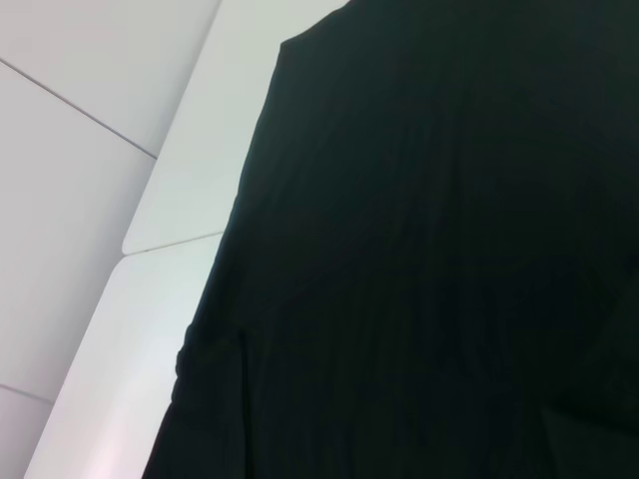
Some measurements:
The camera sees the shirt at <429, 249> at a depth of 432 mm.
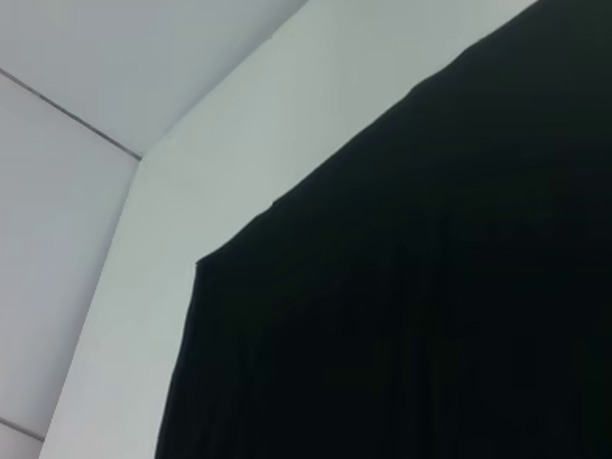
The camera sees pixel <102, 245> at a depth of 1203 mm.
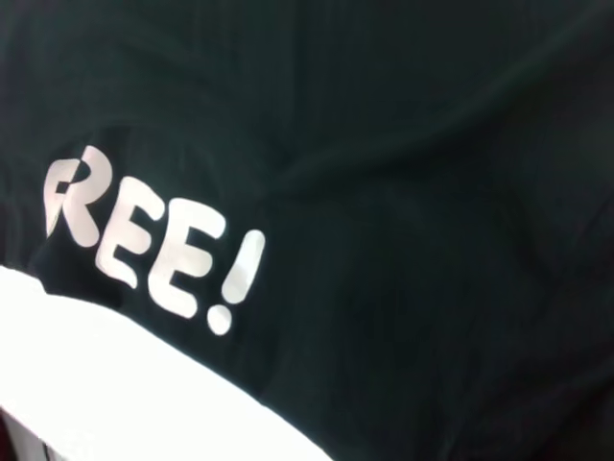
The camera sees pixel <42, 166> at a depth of 372 mm.
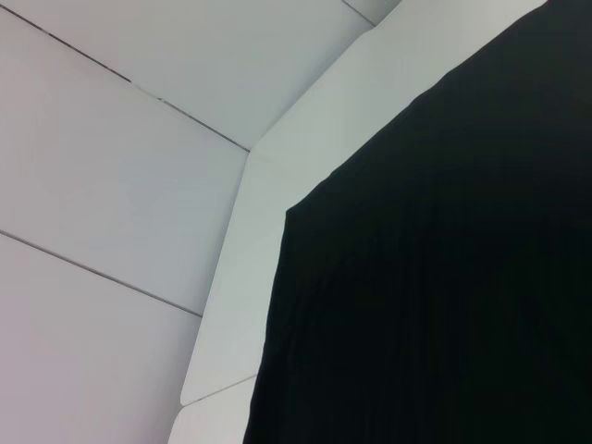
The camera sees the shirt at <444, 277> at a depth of 499 mm.
